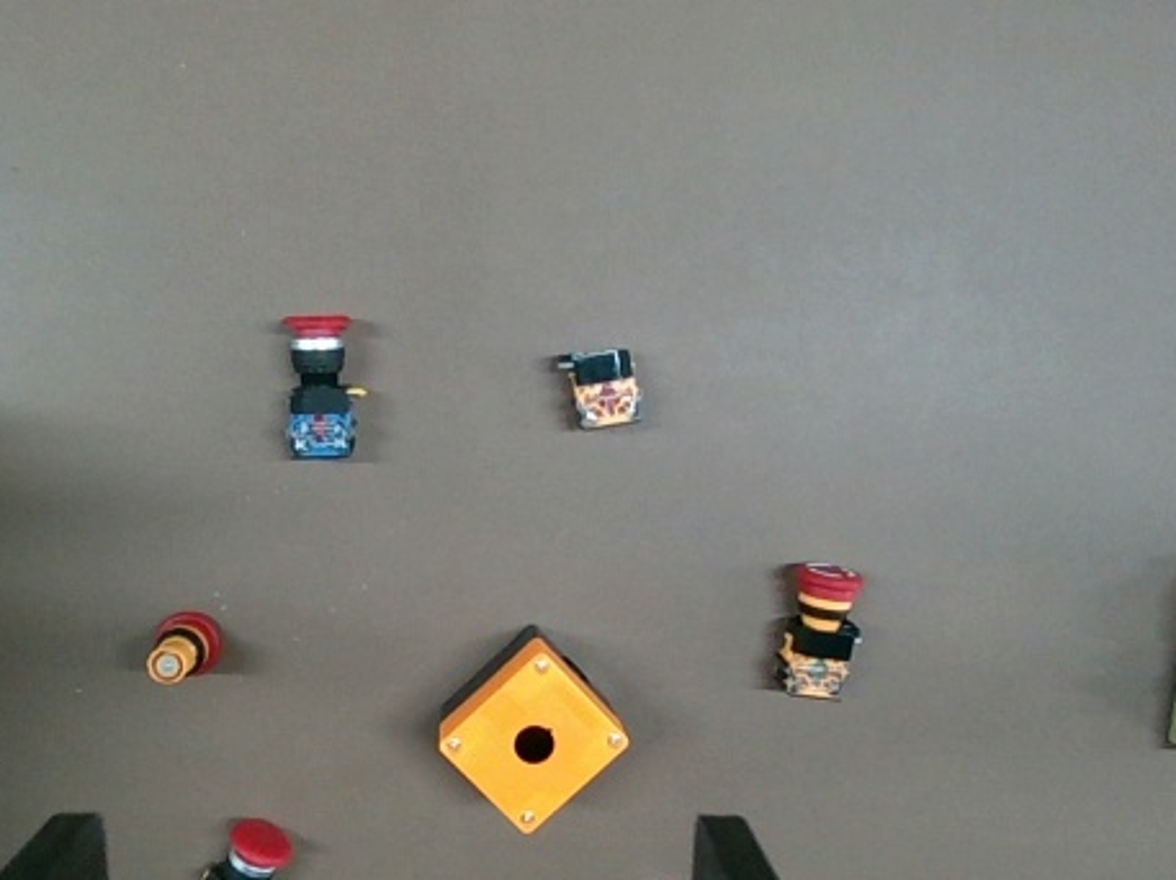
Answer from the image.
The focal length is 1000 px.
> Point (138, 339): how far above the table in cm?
0.0
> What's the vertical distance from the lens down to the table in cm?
57.3
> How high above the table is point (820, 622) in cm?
2.3
